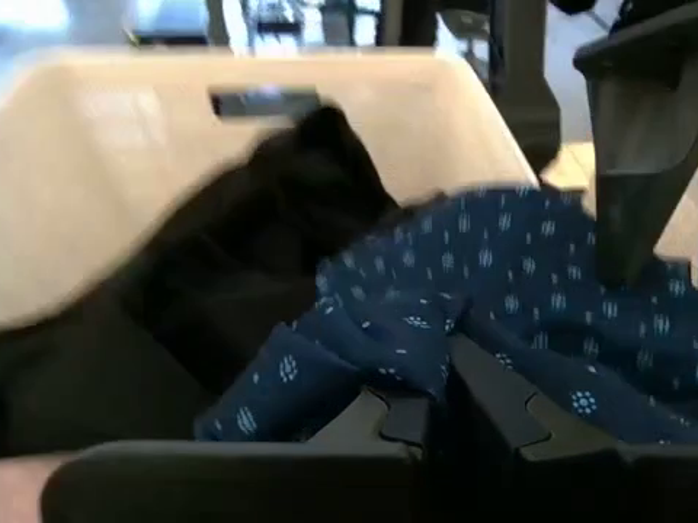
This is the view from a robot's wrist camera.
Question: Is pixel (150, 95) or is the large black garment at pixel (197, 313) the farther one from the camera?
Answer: Pixel (150, 95).

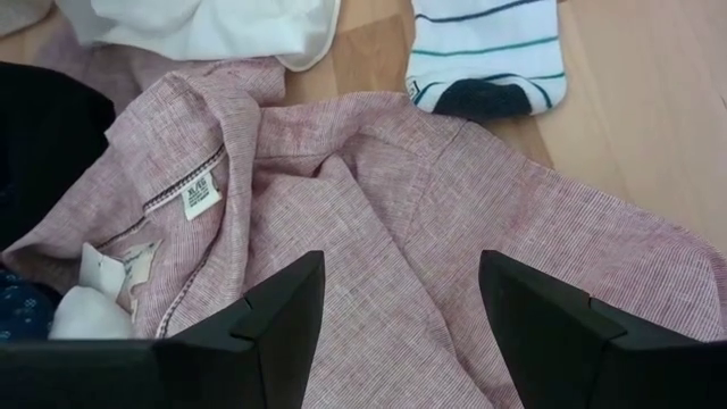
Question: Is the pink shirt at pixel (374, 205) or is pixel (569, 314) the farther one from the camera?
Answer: The pink shirt at pixel (374, 205).

